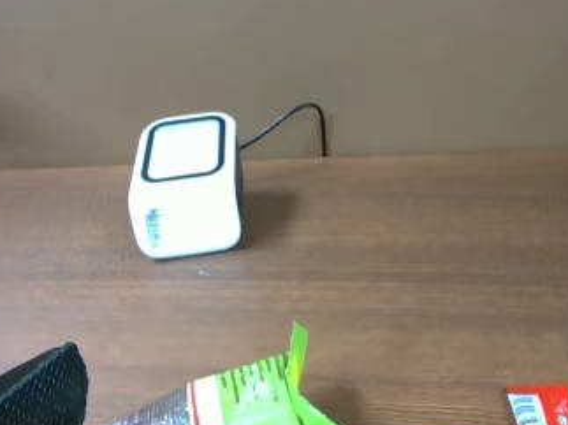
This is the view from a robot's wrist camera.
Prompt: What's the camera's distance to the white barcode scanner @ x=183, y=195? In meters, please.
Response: The white barcode scanner @ x=183, y=195 sits 0.470 meters from the camera.

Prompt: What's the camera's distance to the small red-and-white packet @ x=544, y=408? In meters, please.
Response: The small red-and-white packet @ x=544, y=408 sits 0.302 meters from the camera.

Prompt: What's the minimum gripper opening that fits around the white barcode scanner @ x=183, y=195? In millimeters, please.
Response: The white barcode scanner @ x=183, y=195 is approximately 94 millimeters in width.

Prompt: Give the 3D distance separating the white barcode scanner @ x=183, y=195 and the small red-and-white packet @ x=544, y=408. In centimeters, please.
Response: A string stretched from the white barcode scanner @ x=183, y=195 to the small red-and-white packet @ x=544, y=408 would measure 31.4 centimeters.

